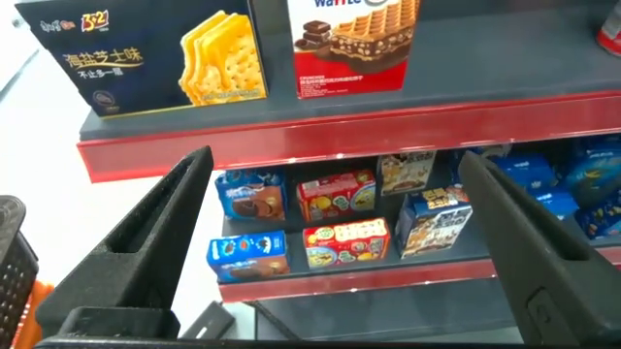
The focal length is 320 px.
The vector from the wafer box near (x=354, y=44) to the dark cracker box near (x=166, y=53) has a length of 14.7 cm.
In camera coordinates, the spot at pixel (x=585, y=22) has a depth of 36.4 cm.
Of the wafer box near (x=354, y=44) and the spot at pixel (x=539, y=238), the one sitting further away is the wafer box near (x=354, y=44).
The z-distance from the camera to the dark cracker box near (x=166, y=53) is 25.0 cm.
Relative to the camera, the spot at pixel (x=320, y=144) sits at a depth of 28.8 cm.
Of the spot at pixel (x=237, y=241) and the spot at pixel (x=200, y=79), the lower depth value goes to the spot at pixel (x=200, y=79).
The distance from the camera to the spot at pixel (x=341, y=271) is 59.4 cm.
